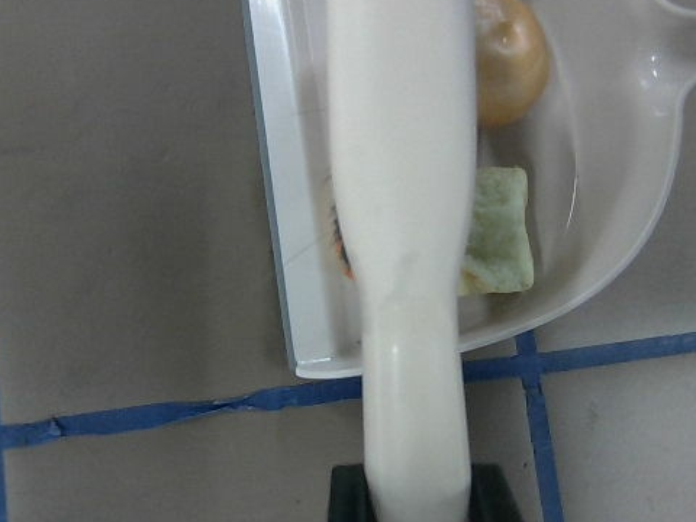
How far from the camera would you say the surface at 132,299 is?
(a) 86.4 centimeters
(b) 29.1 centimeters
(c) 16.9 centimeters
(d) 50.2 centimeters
b
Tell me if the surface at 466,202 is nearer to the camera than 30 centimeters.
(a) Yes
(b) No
a
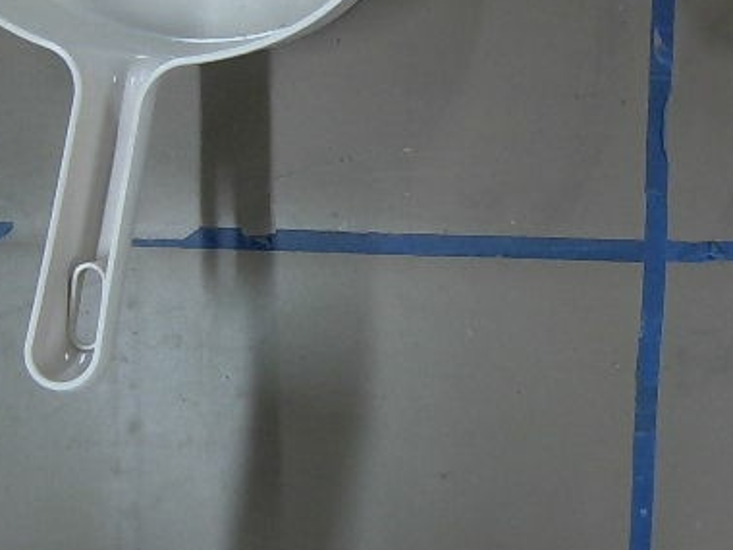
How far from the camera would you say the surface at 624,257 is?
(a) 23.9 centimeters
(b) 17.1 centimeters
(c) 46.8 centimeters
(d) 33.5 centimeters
d
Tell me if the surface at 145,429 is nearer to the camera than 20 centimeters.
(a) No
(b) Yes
a
